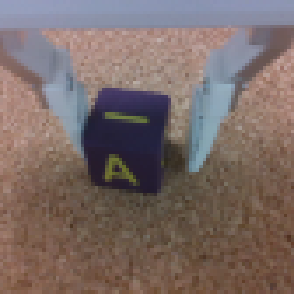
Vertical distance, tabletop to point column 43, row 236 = 0.0 inches.
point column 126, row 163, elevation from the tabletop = 1.0 inches.
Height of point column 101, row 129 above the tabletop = 1.4 inches.
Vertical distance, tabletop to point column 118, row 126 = 1.4 inches.
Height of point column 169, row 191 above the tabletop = 0.0 inches.
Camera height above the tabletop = 6.2 inches.
